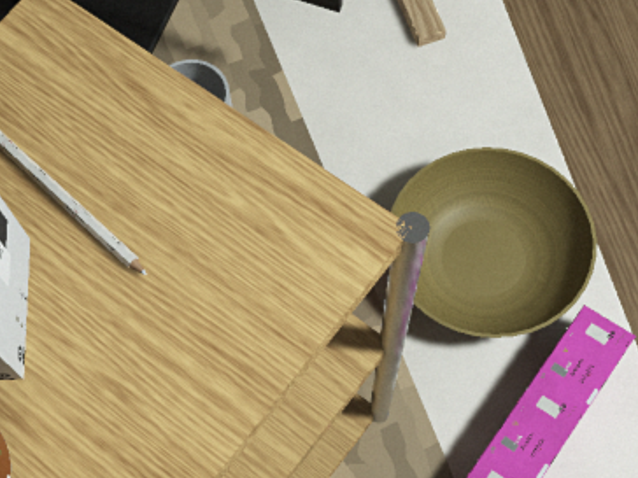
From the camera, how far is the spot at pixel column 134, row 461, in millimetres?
491mm
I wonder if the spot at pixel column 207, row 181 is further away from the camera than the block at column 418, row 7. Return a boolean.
false
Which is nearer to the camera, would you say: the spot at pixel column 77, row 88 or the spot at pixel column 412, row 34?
the spot at pixel column 77, row 88
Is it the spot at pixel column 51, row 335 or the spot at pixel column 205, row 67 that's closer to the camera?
the spot at pixel column 51, row 335
